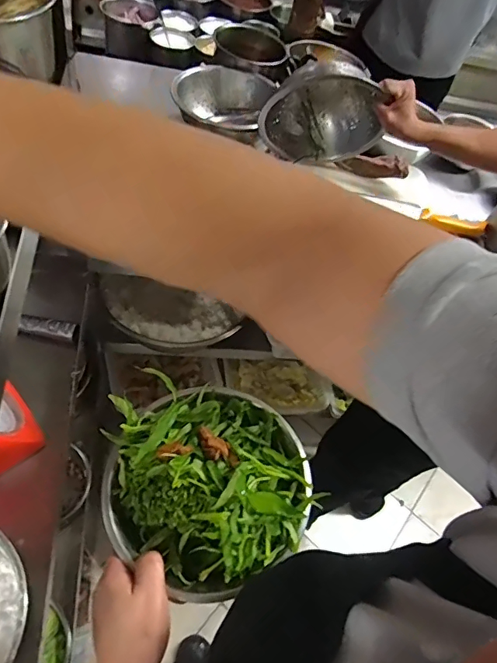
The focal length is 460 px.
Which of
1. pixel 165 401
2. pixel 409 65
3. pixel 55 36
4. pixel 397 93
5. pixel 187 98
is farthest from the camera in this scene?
pixel 409 65

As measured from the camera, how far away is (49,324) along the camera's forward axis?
0.695m

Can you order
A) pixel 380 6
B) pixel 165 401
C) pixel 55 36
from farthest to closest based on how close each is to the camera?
pixel 380 6
pixel 165 401
pixel 55 36

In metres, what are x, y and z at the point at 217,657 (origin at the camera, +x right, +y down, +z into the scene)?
(-0.021, 0.220, 0.313)

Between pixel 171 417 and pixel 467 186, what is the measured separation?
3.217 feet

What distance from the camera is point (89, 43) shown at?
172.4cm

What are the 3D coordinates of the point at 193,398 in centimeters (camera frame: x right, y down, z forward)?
(-6.2, 7.6, 52.7)

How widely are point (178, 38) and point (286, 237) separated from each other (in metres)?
1.251

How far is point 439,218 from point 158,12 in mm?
955

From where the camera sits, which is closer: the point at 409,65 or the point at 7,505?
the point at 7,505

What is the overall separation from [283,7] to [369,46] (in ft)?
0.957

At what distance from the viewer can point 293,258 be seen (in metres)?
0.227

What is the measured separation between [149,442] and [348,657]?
269 mm

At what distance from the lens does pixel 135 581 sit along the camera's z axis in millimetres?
416

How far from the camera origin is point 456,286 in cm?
18.8

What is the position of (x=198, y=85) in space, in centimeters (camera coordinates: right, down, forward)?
(-10.6, -51.9, 98.1)

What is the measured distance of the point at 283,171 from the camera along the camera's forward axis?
0.731 feet

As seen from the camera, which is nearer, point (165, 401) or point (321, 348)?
point (321, 348)

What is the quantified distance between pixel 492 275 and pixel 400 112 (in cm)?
70.2

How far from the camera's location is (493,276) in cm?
18.9

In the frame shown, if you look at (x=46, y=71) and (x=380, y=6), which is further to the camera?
(x=380, y=6)

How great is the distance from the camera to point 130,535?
471mm

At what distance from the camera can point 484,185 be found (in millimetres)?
1092
